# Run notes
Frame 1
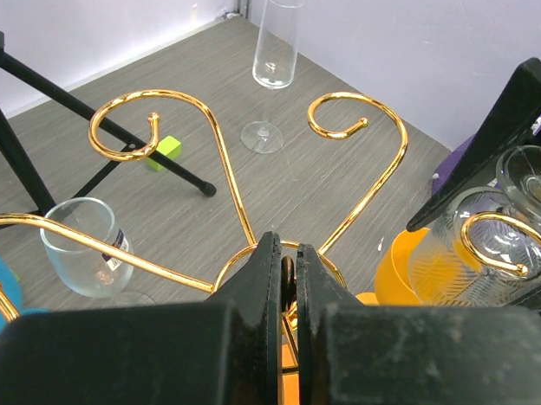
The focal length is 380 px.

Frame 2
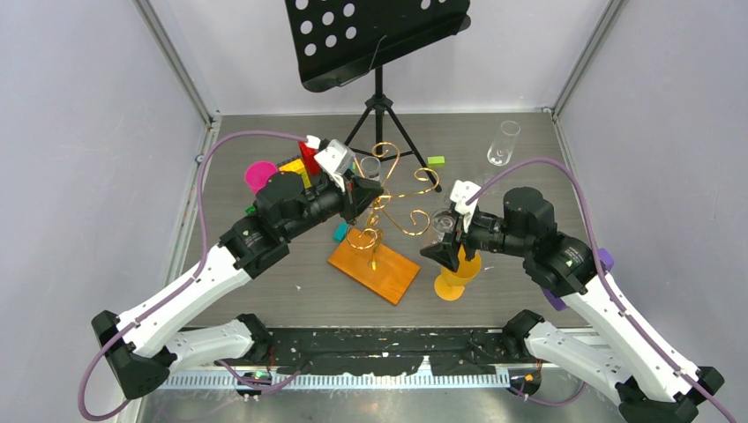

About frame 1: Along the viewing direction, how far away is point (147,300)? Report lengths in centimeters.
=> It's 46.6 cm away.
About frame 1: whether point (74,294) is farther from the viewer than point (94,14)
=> Nope
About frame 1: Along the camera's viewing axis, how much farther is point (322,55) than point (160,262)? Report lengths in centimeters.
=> 32.6 cm.
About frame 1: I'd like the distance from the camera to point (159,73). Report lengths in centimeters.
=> 70.5 cm or so.
